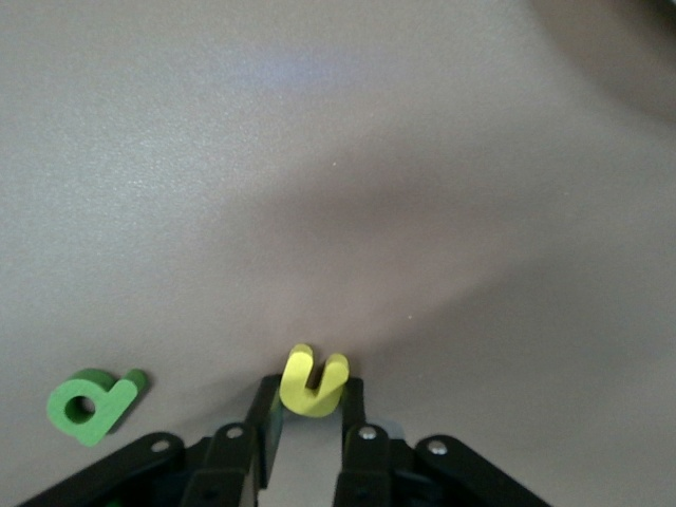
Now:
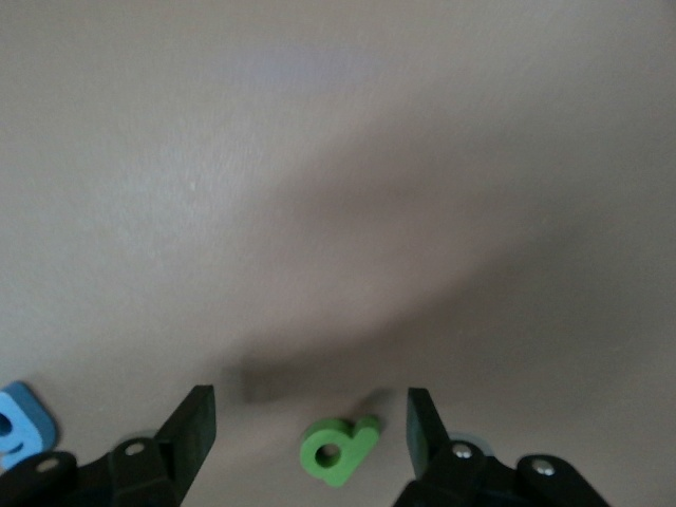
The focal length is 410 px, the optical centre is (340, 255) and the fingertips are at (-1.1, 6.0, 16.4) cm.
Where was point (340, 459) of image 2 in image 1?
[94, 415]
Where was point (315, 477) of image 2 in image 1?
[66, 434]
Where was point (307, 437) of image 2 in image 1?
[57, 387]
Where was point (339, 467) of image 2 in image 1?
[93, 423]
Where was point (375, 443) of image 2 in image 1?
[134, 398]
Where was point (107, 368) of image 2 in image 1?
out of view
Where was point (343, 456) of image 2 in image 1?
[98, 412]
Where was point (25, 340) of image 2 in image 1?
out of view
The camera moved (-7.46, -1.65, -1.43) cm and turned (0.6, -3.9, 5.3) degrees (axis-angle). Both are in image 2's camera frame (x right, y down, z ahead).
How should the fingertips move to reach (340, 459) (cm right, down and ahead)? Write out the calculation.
In image 1: (94, 415)
Lens distortion: small
Without the rotation = (94, 415) rotated by (-0.6, 3.9, -5.3) degrees = (145, 434)
Disparity in x = 145 - 340 = -195 px
Pixels from centre = 145 - 340 = -195 px
Depth = (focal length * move right - pixels from centre * move ahead) / disparity = (410 * (-7.46) - (-195) * (-1.43)) / (-195) = (-3058.6 - 278.85) / (-195) = -3337.45 / (-195) = 17.1 cm
Right of the camera = (x - centre x) * depth / focal length = (340 - 340) * 17.1 / 410 = 0.0 cm
Down from the camera = (y - centre y) * depth / focal length = (459 - 255) * 17.1 / 410 = 8.5 cm
From the fingertips = (right, down, depth) - fingertips = (0.0, 8.5, 17.1) - (-1.1, 6.0, 16.4) = (1.1, 2.5, 0.7) cm
Between the fingers? no
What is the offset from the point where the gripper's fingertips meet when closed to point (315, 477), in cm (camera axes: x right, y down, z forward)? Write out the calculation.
In image 1: (66, 434)
Lens distortion: small
Without the rotation = (66, 434) rotated by (-0.6, 3.9, -5.3) degrees = (120, 454)
Disparity in x = 120 - 315 = -195 px
Pixels from centre = 120 - 340 = -220 px
Depth = (focal length * move right - pixels from centre * move ahead) / disparity = (410 * (-7.46) - (-220) * (-1.43)) / (-195) = (-3058.6 - 314.6) / (-195) = -3373.2 / (-195) = 17.3 cm
Right of the camera = (x - centre x) * depth / focal length = (315 - 340) * 17.3 / 410 = -1.1 cm
Down from the camera = (y - centre y) * depth / focal length = (477 - 255) * 17.3 / 410 = 9.4 cm
From the fingertips = (right, down, depth) - fingertips = (-1.1, 9.4, 17.3) - (-1.1, 6.0, 16.4) = (0.0, 3.4, 0.9) cm
Between the fingers? no
